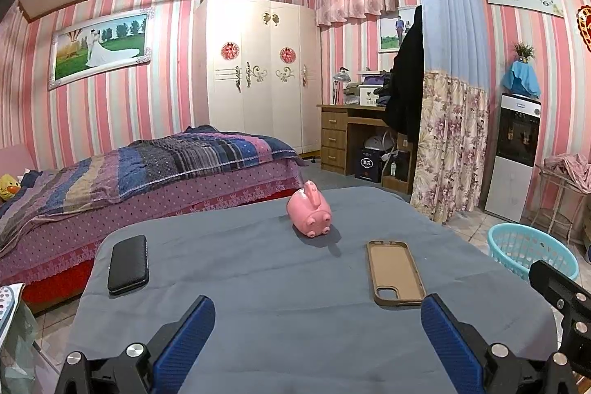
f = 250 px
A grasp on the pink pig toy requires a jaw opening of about 0.076 m.
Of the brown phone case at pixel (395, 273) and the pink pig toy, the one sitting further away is the pink pig toy.
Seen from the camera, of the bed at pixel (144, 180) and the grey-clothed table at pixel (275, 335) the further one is the bed.
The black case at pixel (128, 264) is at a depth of 0.349 m.
